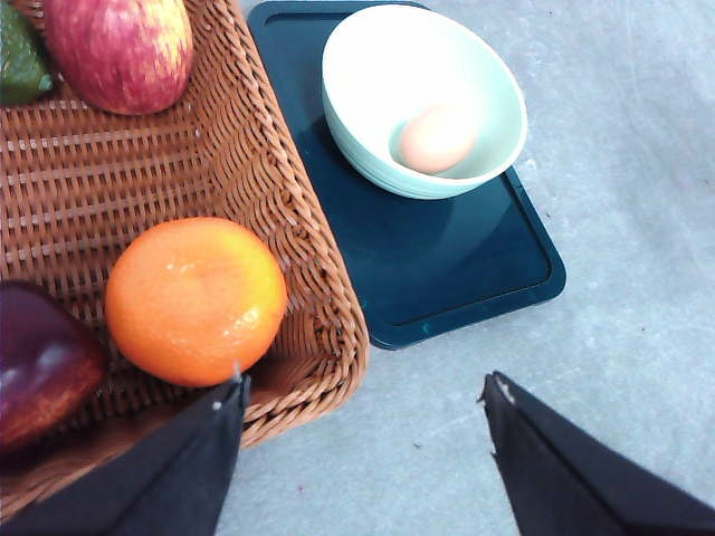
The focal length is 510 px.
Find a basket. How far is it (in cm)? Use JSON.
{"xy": [91, 178], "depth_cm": 28.0}
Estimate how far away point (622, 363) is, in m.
0.360
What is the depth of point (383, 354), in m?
0.305
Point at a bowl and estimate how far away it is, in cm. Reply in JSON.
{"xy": [396, 60], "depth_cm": 36.6}
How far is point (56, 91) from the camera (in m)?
0.288
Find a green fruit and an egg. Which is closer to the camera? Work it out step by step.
Green fruit: at (26, 78), depth ≈ 25.5 cm
Egg: at (438, 139), depth ≈ 34.2 cm
Depths: 25.5 < 34.2
Closer to the camera: green fruit
